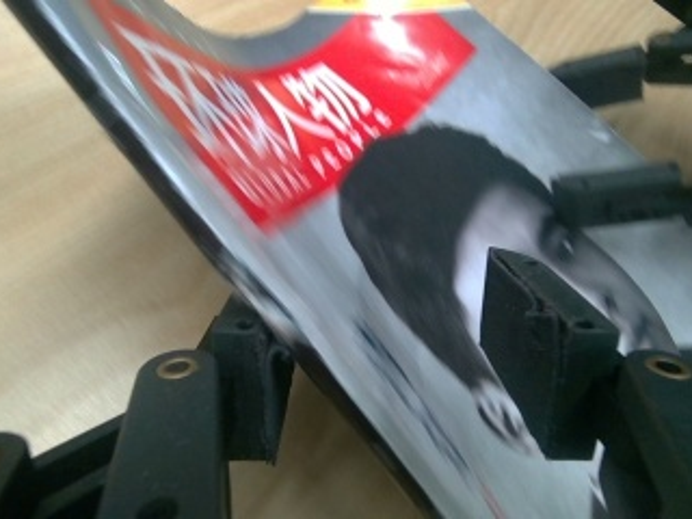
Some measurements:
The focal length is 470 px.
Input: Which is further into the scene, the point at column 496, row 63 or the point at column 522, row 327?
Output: point at column 496, row 63
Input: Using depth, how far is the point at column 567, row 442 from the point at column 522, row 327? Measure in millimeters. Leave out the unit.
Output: 20
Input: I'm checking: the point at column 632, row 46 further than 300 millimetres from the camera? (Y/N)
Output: N
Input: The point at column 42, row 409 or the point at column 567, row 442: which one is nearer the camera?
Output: point at column 567, row 442
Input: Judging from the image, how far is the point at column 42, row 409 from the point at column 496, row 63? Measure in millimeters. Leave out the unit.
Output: 206
